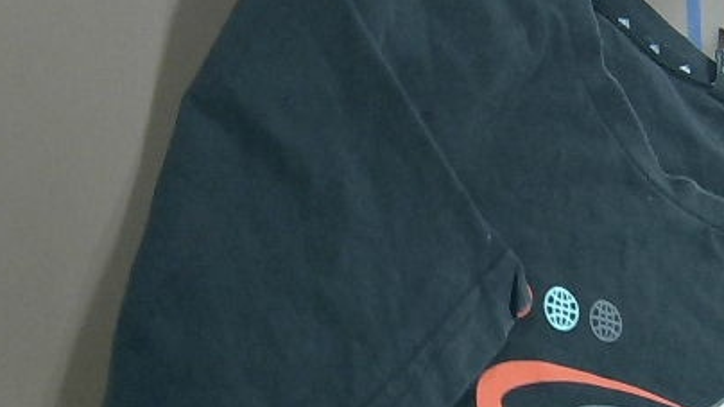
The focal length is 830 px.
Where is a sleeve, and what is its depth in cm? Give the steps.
Location: (321, 284)
Opposite edges: (135, 267), (478, 373)
Apparent size = √((478 − 135)² + (373 − 267)²) = 359 px
Real size ≈ 12.2 cm
Distance = focal length × real size ÷ apparent size = 830 × 12.2 ÷ 359 = 28.2 cm
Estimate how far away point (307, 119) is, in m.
0.286
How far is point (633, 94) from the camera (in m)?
0.392
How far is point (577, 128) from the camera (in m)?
0.366
